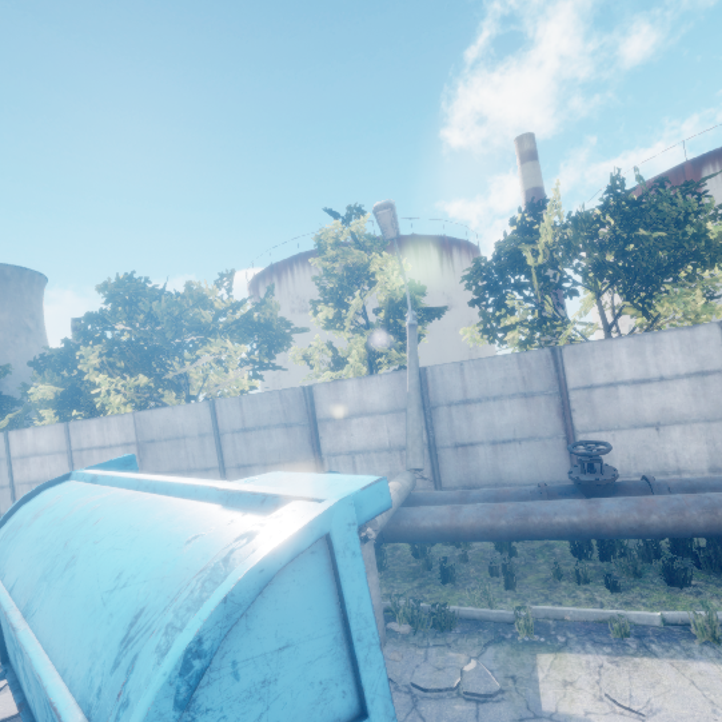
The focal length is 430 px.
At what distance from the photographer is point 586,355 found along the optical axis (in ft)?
29.1

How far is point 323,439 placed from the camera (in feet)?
35.1

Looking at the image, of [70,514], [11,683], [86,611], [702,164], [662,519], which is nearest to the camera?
[86,611]

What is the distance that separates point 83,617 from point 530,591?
609cm

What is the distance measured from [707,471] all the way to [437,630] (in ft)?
20.7

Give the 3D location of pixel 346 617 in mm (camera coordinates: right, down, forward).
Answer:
(-73, 1269, 2048)

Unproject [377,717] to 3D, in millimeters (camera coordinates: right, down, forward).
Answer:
(80, 1798, 2068)

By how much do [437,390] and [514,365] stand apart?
5.79ft

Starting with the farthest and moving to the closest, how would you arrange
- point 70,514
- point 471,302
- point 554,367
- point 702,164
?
1. point 702,164
2. point 471,302
3. point 554,367
4. point 70,514

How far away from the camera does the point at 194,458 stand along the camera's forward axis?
38.8 ft

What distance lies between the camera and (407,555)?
27.4 ft

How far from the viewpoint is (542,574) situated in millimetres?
6854

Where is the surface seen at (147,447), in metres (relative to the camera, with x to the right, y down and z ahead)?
(-6.27, 2.57, 12.35)

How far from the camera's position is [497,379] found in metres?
9.43

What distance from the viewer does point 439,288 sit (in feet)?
265

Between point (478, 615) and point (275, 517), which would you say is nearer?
point (275, 517)

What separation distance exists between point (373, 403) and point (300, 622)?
8437mm

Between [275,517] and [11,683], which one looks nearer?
[275,517]

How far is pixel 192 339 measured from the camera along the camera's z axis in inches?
607

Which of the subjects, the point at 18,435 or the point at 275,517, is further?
the point at 18,435

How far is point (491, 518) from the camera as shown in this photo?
653 centimetres

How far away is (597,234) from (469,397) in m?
6.37

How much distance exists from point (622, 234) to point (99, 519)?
1228 cm
